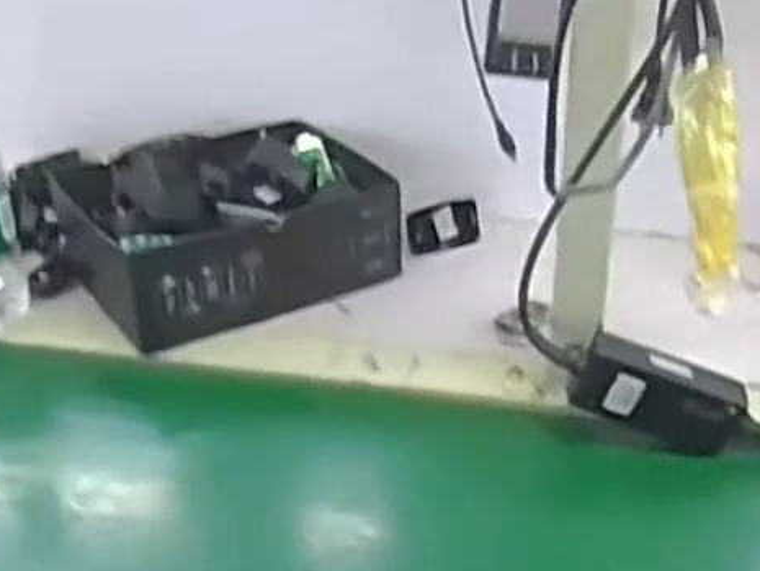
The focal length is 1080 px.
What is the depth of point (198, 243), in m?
0.89
